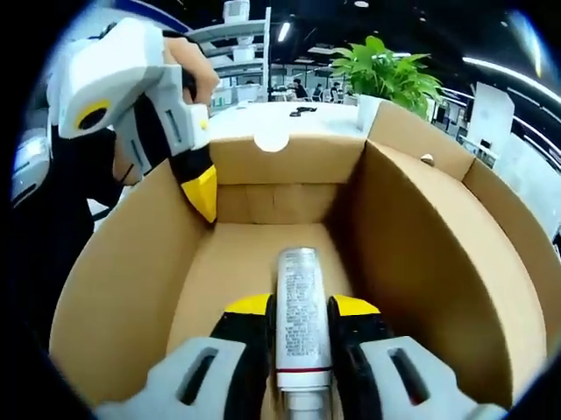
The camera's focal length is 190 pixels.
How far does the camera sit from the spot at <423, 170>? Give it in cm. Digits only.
12.0
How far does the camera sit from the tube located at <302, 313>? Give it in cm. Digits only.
9.2
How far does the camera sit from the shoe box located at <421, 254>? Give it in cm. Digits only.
7.8
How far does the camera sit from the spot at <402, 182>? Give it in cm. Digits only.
9.8
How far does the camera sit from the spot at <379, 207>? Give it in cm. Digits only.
12.4
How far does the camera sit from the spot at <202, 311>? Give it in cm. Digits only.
11.6
